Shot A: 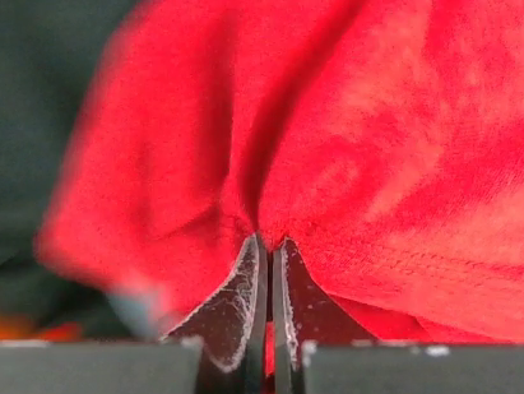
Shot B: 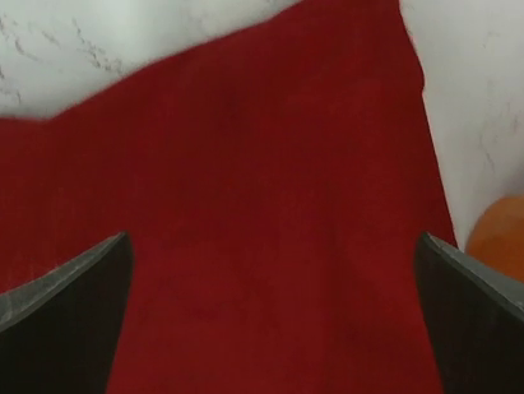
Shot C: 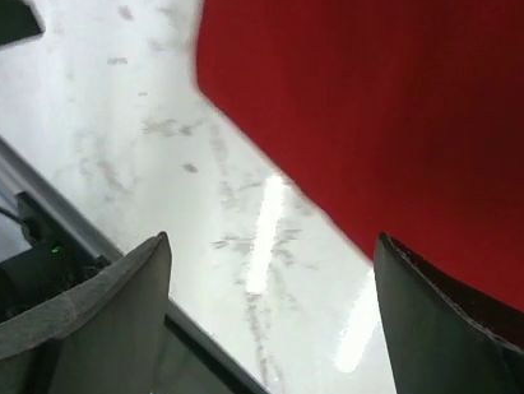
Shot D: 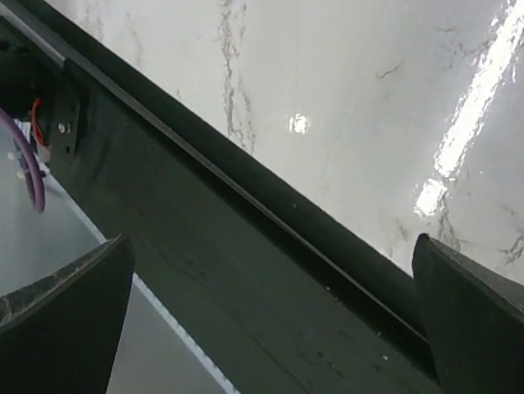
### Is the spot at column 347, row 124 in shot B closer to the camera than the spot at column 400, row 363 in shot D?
Nope

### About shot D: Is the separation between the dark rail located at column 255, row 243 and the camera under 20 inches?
Yep

